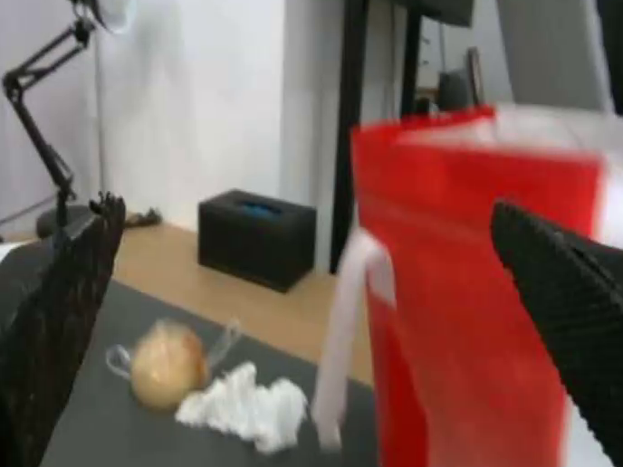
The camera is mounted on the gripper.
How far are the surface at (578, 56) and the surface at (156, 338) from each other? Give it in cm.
Going straight from the surface at (578, 56) to the surface at (156, 338) covers 149.1 cm.
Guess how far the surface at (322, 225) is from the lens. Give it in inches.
The surface at (322, 225) appears at a camera distance of 43.0 in.
